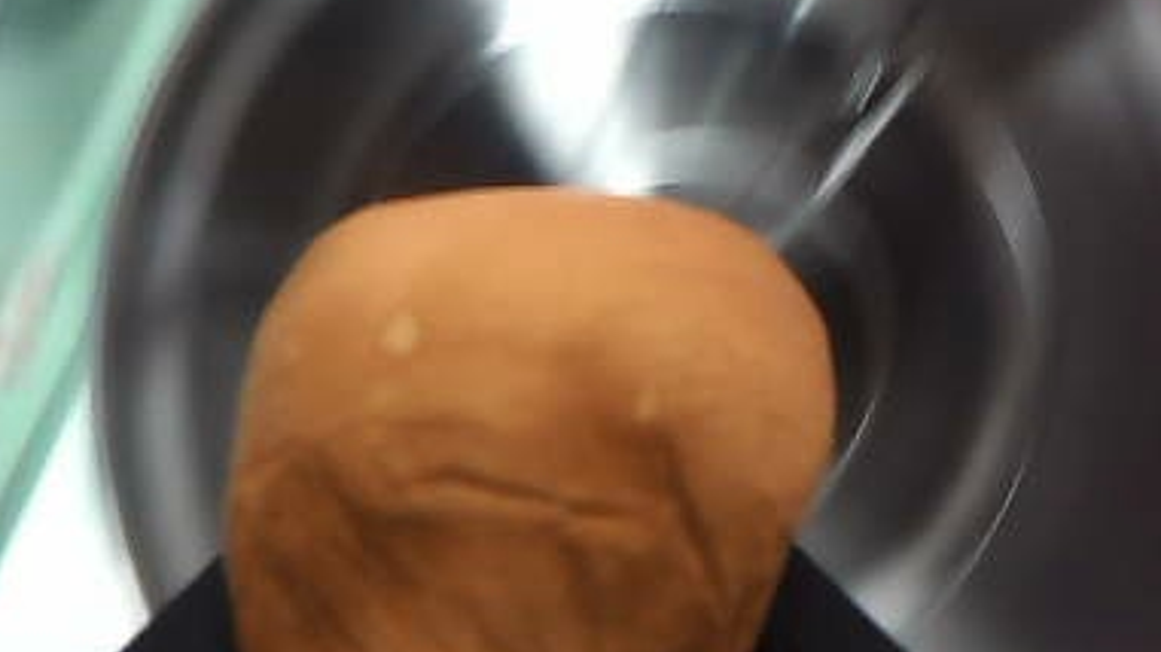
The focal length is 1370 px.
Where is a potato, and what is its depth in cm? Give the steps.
Location: (522, 489)
Edge pixels: (230, 581), (775, 581)
Span in the image = 775 - 230 = 545 px
True span ~ 3.6 cm
Depth = focal length * true span / span in the image = 1370 * 3.6 / 545 = 9.0 cm
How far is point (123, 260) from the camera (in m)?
0.17
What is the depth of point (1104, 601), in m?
0.17
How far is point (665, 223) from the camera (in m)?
0.10
